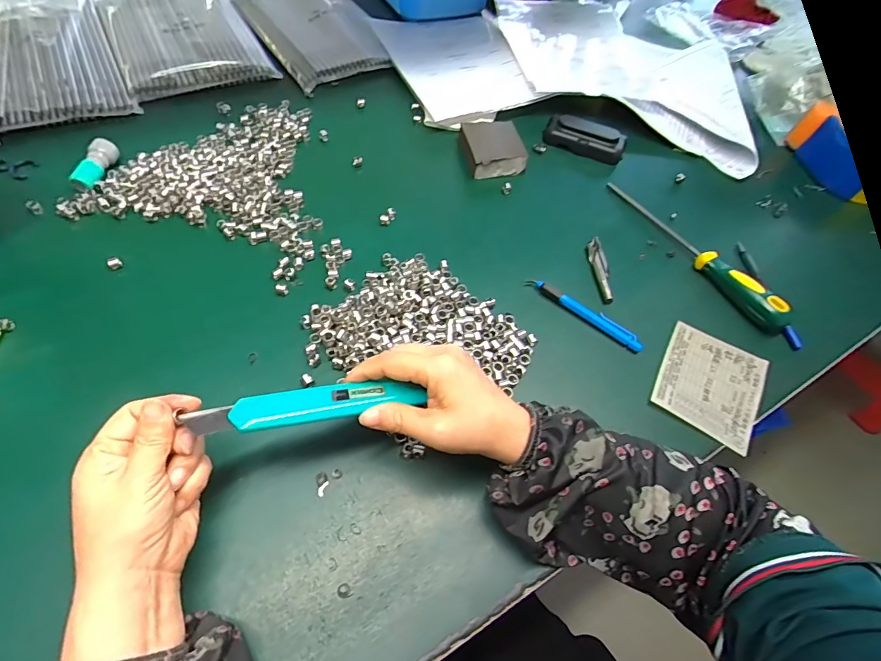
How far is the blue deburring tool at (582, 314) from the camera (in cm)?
42.9
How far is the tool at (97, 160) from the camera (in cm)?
46.2
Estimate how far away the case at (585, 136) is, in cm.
56.6
